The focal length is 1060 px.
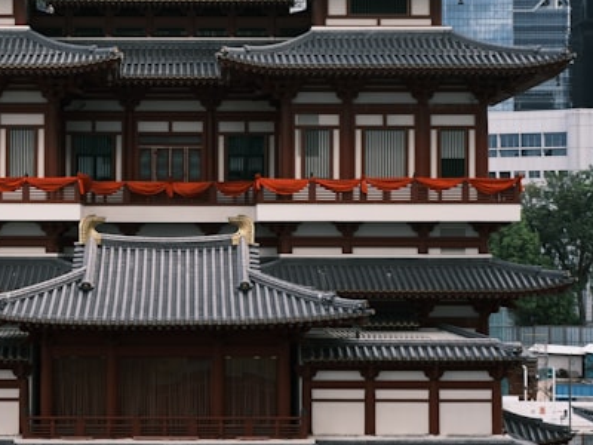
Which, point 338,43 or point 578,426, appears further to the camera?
point 578,426

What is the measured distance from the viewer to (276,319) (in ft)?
75.3

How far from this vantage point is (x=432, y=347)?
25635mm

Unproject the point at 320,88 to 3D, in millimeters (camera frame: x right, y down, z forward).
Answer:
(613, -3502, 27746)

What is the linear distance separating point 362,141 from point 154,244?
6.33 metres

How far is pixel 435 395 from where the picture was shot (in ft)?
84.8

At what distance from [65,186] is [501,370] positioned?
1143 cm

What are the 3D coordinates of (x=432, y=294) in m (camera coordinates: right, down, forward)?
(3.21, 1.72, 25.97)

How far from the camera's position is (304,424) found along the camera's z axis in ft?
80.1

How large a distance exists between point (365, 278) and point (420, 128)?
4.42 metres

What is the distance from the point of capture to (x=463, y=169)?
28.4 meters

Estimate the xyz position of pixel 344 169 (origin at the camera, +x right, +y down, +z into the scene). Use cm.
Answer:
(122, -137, 2776)

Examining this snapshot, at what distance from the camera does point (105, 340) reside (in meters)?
23.9

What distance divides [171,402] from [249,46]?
9.86 m

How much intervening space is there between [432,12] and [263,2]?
462cm

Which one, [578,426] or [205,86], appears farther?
[578,426]

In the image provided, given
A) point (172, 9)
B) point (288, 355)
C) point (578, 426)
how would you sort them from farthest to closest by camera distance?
point (578, 426)
point (172, 9)
point (288, 355)

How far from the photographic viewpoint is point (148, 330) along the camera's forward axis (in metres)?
23.3

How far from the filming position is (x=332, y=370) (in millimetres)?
25469

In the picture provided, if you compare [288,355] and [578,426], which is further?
[578,426]

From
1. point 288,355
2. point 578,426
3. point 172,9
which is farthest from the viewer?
point 578,426

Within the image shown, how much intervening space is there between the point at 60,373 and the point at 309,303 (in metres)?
5.97

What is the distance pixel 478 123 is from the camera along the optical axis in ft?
93.6
